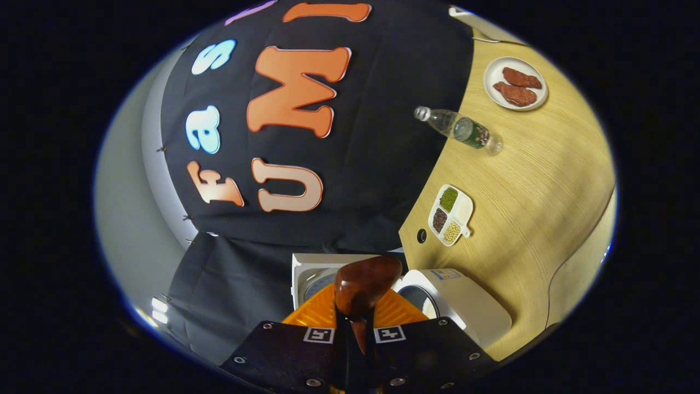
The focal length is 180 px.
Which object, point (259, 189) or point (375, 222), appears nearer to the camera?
point (259, 189)

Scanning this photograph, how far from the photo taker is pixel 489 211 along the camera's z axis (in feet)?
1.01

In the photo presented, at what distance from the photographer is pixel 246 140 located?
54.6 centimetres

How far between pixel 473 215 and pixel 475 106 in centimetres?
34.8

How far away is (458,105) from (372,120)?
31.6 cm

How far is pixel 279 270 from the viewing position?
83.1 centimetres

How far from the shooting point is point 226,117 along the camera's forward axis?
472mm

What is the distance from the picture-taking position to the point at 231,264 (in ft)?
2.60

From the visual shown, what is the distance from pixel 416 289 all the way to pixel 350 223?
0.59 metres

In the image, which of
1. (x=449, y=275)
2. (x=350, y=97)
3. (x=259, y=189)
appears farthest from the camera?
(x=259, y=189)

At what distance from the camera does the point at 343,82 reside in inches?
16.78

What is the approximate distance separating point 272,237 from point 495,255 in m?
1.00

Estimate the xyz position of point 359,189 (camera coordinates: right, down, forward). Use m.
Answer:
(0.039, -0.035, 0.714)

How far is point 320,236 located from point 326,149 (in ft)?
1.77

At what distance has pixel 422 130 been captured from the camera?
1.734ft

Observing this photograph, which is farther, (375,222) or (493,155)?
(375,222)

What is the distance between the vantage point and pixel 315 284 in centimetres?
29.9

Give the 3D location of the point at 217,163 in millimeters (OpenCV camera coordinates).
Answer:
(-580, -170, 602)

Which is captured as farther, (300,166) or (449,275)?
(300,166)

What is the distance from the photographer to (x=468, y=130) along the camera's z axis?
0.25 m

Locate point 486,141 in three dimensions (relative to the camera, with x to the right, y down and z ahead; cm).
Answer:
(27.5, -13.0, 26.2)

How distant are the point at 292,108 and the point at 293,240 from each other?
76.1 cm

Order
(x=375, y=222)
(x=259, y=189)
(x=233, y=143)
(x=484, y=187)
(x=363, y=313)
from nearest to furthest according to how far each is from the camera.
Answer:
(x=363, y=313) → (x=484, y=187) → (x=233, y=143) → (x=259, y=189) → (x=375, y=222)
